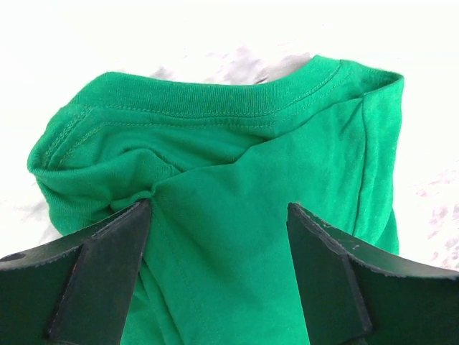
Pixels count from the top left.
- gripper advance to level with the bright green soft cloth t-shirt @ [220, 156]: 2.7 centimetres
- fingertip-to-bright green soft cloth t-shirt lateral offset: 0.1 centimetres to the right
